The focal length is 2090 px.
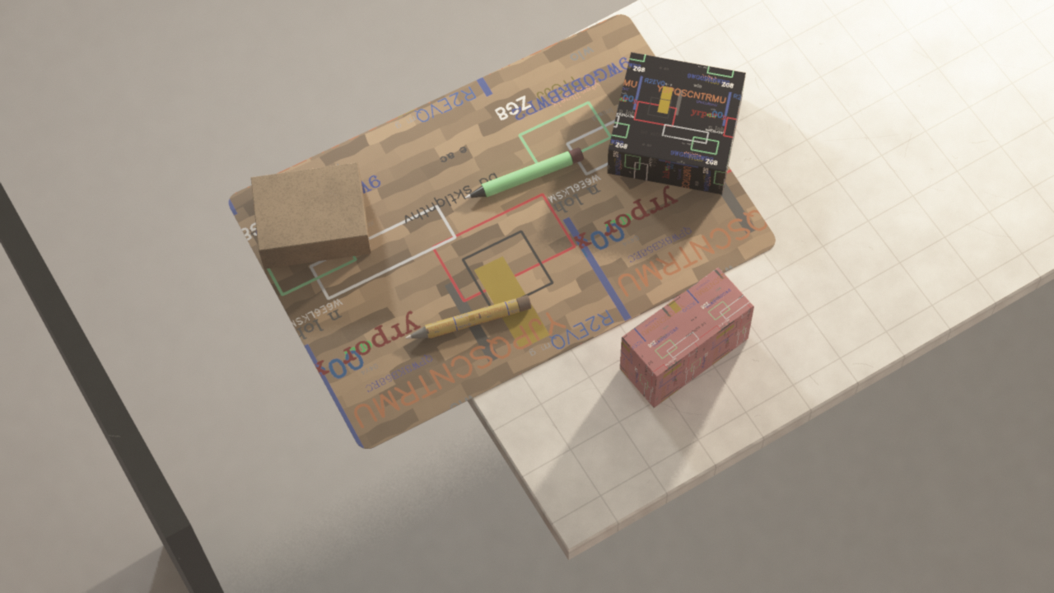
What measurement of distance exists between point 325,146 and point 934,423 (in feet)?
3.220

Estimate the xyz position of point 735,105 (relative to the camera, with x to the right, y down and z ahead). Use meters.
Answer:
(0.219, -0.200, 2.191)

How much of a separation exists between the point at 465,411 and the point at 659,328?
92.2 cm

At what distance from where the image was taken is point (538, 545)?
9.366ft

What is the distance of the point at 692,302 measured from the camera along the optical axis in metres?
2.066

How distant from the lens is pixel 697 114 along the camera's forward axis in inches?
86.12

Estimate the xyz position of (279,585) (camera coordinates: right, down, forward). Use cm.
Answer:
(-33.6, 39.2, 283.7)

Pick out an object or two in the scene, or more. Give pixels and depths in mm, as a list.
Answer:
- marker [528,174]: 2204 mm

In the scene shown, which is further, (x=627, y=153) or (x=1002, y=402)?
(x=1002, y=402)

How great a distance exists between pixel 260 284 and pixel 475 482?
1.443ft

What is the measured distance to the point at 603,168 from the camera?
7.288 ft

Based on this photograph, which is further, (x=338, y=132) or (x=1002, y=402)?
(x=338, y=132)

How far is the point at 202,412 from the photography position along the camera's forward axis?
2.948 m

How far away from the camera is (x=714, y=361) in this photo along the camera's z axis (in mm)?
2115

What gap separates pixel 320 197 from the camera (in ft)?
7.097

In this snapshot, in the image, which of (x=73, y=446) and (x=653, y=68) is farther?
(x=73, y=446)

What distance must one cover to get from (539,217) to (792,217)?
0.265 m

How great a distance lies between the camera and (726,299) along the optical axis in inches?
81.37
